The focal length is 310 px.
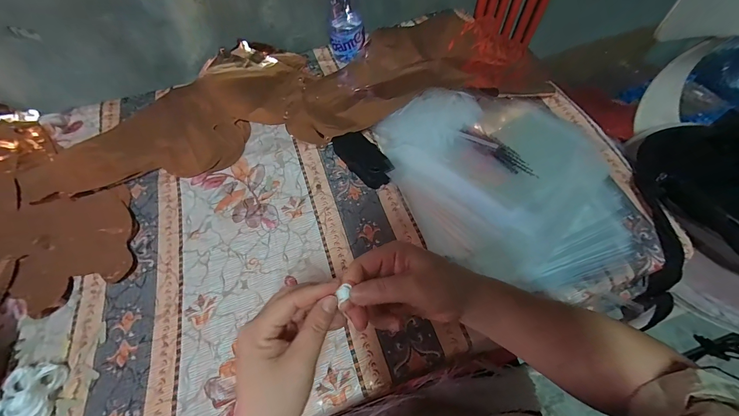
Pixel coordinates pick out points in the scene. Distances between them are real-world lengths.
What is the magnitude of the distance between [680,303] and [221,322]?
0.584 meters

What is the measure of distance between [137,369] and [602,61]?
1196 mm

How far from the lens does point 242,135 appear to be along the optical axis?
529 mm

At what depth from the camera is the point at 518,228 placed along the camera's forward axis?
0.378m

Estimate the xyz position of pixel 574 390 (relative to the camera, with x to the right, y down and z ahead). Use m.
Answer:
(0.192, 0.171, 0.294)

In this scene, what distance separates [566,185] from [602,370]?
0.752 feet

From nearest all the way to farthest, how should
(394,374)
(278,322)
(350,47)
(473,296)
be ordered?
(278,322), (473,296), (394,374), (350,47)

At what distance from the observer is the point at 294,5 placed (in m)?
0.537

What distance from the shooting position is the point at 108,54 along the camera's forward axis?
510mm

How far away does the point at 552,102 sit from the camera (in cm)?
49.8

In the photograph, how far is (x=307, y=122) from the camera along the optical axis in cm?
53.1

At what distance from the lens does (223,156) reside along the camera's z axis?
0.503 metres

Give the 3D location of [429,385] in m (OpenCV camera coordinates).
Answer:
(0.089, 0.262, 0.465)

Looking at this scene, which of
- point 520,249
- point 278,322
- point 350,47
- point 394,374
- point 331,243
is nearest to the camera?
point 278,322

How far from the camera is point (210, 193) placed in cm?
47.4

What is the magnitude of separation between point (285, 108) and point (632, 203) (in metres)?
0.539

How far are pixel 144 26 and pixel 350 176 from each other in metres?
0.394

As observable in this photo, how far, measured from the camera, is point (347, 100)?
0.548 meters

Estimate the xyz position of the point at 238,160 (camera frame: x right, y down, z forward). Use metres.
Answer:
(-0.210, -0.076, 0.501)

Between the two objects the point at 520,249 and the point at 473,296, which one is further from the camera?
the point at 520,249

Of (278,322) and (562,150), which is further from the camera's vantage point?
(562,150)

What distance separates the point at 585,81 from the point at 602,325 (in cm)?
92.0
